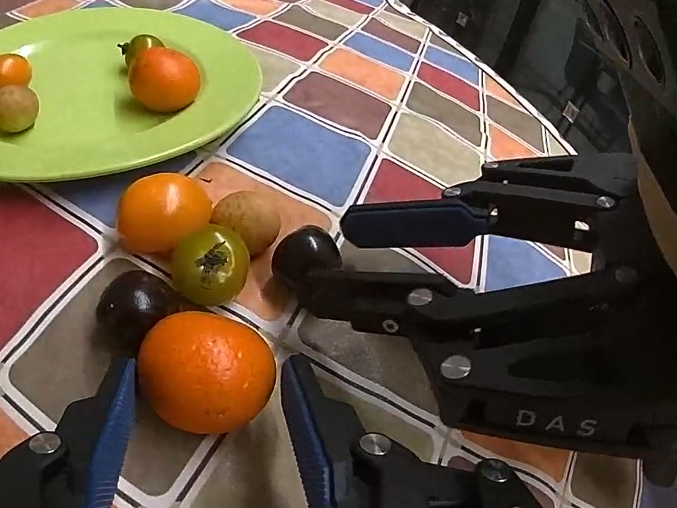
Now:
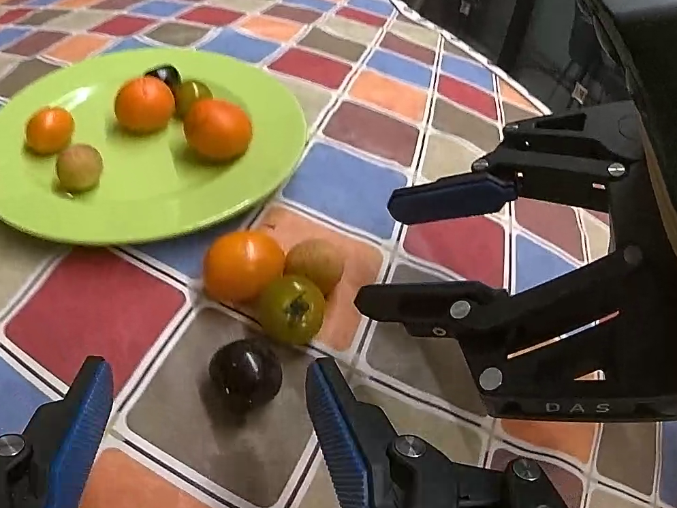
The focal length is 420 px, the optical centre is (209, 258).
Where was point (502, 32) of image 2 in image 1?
[498, 46]
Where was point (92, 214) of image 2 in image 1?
[17, 153]
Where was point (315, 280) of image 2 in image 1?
[243, 235]
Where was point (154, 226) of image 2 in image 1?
[76, 166]
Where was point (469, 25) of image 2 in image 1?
[465, 35]
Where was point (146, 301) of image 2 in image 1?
[55, 245]
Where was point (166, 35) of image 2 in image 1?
[139, 0]
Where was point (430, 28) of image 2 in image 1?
[419, 21]
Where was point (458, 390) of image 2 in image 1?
[408, 382]
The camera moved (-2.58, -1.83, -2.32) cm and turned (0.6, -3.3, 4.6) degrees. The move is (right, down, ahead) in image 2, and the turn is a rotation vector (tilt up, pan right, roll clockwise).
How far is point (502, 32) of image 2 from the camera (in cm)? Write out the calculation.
Match in image 1: (498, 46)
Lens distortion: too large to triangulate
Depth by eye ≈ 110.4 cm
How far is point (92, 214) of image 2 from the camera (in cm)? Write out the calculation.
Match in image 1: (17, 153)
Lens distortion: too large to triangulate
Depth by eye ≈ 21.1 cm
